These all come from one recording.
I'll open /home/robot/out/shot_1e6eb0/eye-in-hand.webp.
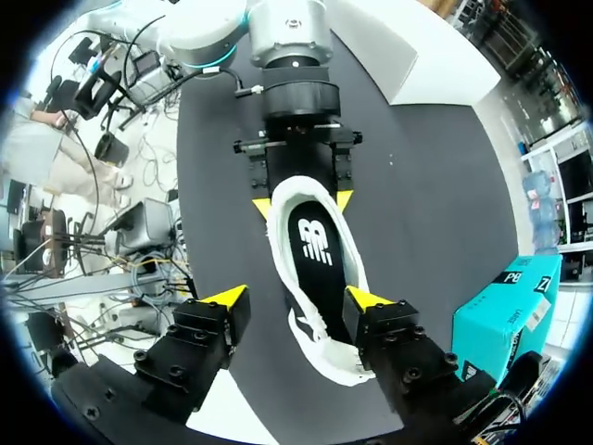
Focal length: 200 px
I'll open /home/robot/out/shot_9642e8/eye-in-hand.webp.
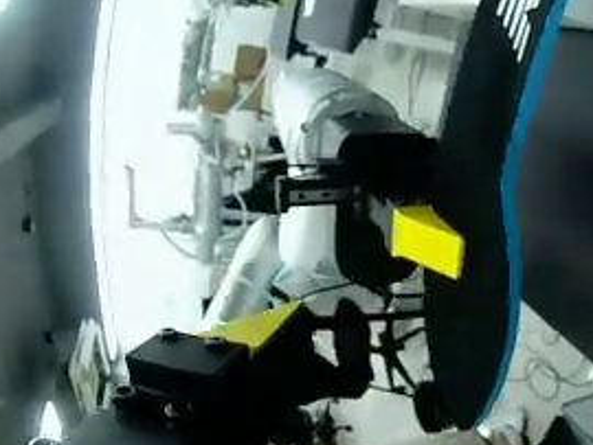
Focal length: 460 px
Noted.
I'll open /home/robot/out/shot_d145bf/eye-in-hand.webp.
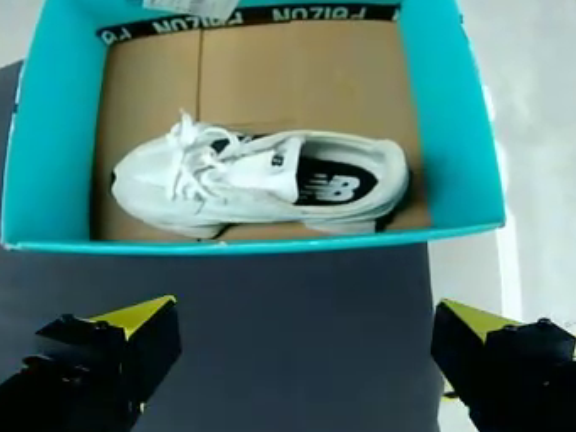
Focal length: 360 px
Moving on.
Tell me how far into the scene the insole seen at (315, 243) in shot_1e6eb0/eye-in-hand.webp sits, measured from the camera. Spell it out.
twenty-three centimetres
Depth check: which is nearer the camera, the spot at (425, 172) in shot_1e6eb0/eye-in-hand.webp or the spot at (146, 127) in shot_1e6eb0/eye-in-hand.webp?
the spot at (425, 172) in shot_1e6eb0/eye-in-hand.webp
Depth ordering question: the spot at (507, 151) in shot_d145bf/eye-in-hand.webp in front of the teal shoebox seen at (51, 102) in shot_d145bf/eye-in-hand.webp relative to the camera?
no
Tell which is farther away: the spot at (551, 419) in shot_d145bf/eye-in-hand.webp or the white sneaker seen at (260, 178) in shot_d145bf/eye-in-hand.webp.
the white sneaker seen at (260, 178) in shot_d145bf/eye-in-hand.webp
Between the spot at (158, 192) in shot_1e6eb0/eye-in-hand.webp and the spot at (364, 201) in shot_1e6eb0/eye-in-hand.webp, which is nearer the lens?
the spot at (364, 201) in shot_1e6eb0/eye-in-hand.webp
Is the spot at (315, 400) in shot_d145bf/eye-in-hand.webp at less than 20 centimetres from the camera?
no
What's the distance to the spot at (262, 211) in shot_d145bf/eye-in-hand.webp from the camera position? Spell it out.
twenty-nine centimetres
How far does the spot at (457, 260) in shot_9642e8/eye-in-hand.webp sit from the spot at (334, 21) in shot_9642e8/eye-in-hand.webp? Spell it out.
one hundred seventy-eight centimetres
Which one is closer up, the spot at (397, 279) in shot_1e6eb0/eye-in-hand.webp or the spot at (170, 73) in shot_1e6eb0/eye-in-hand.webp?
the spot at (397, 279) in shot_1e6eb0/eye-in-hand.webp
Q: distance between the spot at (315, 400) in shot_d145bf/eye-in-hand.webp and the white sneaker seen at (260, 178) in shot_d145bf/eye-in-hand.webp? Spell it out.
twenty-six centimetres
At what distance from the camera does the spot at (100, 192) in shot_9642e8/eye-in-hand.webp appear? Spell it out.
four hundred seventy-four centimetres
